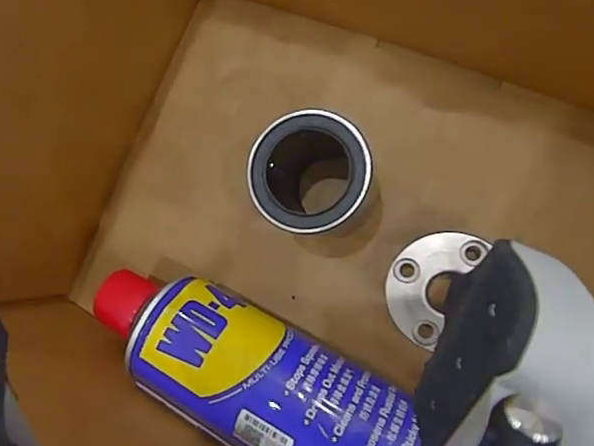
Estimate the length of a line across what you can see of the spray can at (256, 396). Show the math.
True span ≈ 6.1 cm
Endpoints: (225, 444), (299, 331)
Span in pixels = √((299 − 225)² + (444 − 331)²) = 135 px
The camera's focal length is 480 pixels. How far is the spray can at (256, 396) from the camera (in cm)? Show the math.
Distance from the camera = focal length × true span ÷ span in pixels = 480 × 6.1 ÷ 135 = 21.7 cm
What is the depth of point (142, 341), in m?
0.229
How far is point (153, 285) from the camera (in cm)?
25.8
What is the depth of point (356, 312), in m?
0.255
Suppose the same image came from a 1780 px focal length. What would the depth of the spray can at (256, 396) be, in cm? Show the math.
Distance from the camera = focal length × true span ÷ span in pixels = 1780 × 6.1 ÷ 135 = 80.4 cm
